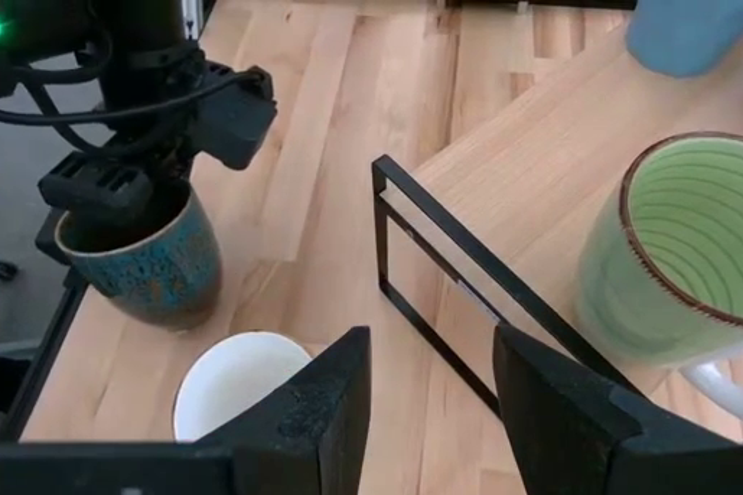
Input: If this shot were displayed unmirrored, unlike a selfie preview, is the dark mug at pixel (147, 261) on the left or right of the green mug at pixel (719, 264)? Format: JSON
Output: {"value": "left"}
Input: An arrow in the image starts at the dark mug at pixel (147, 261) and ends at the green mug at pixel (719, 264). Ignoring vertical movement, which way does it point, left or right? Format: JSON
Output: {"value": "right"}
